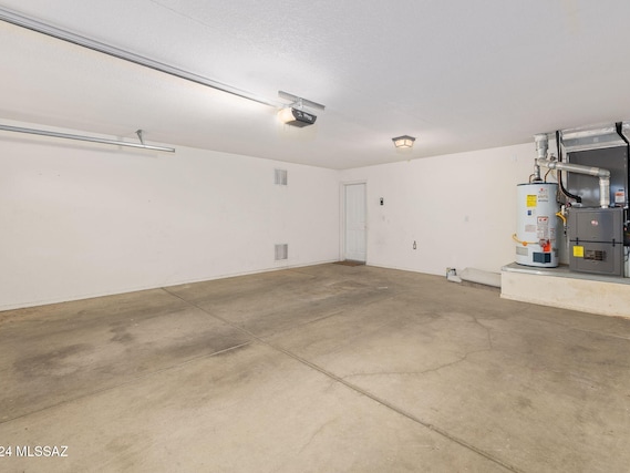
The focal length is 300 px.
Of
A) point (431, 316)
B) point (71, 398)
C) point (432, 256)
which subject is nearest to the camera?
point (71, 398)

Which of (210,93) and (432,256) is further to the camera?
(432,256)

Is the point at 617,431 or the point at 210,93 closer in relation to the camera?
the point at 617,431

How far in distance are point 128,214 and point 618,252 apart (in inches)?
277

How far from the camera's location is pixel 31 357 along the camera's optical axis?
9.17 ft

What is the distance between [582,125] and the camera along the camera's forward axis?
3934 mm

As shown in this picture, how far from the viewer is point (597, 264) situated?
3.75 meters

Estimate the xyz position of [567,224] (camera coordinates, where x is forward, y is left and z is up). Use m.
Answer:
(4.06, -3.57, 0.17)

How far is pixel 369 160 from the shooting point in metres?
6.58

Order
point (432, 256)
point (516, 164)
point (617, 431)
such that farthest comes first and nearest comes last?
1. point (432, 256)
2. point (516, 164)
3. point (617, 431)

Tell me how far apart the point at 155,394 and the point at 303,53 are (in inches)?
107

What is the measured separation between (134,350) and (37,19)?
2.61m

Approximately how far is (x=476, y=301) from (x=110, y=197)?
19.1 ft

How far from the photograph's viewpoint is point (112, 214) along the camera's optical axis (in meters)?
4.86

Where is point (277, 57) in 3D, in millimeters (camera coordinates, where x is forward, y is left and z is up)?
(2315, 286, 1391)

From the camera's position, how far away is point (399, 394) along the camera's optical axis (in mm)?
2048

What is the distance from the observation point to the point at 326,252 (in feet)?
25.7

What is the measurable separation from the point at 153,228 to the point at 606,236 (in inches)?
265

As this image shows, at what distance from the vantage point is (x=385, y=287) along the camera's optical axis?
16.8 ft

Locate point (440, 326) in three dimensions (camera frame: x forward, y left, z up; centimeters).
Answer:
(327, -141, -100)

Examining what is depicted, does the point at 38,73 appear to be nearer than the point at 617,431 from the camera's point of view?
No

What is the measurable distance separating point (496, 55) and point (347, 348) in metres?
2.74

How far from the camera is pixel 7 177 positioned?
4.10 meters
